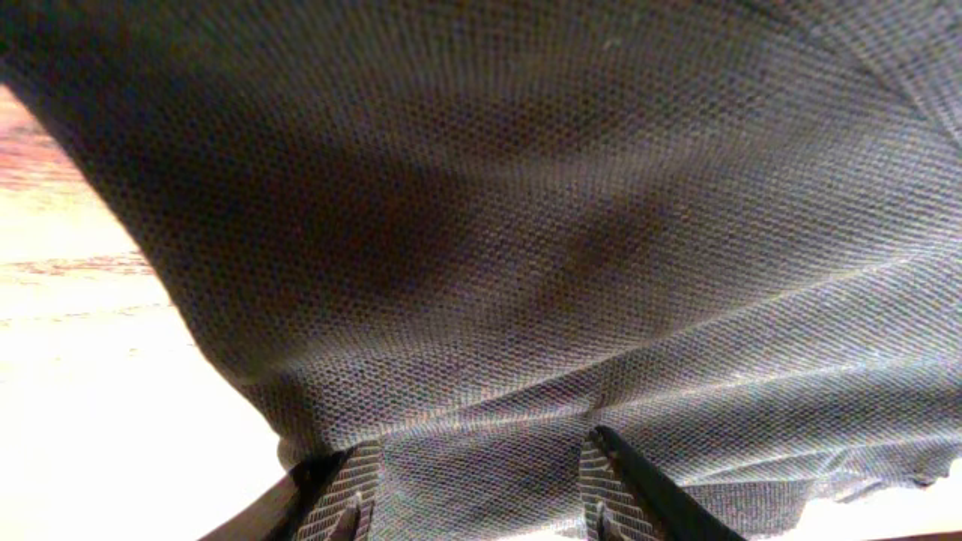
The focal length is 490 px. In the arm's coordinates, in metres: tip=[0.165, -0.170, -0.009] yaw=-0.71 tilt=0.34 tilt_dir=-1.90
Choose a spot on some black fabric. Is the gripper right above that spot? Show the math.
Black fabric: pixel (516, 223)
Spot straight below the gripper: (478, 443)
Gap right in the image ~ 0.005 m
Gap up in the image ~ 0.051 m
Image right, in the arm's axes = (cos(yaw), sin(yaw)) = (cos(-0.71), sin(-0.71)) = (0.758, -0.652)
Image up, in the arm's axes = (-sin(yaw), cos(yaw)) = (0.652, 0.758)
Move = gap right * image right + gap up * image up = 0.005 * (0.758, -0.652) + 0.051 * (0.652, 0.758) = (0.037, 0.035) m
Target = tip + move = (0.165, -0.170) + (0.037, 0.035) = (0.202, -0.135) m
Length of the move = sqrt(0.037**2 + 0.035**2) = 0.051 m
Lined up (within 0.02 m)? 0.051 >= 0.02, so no
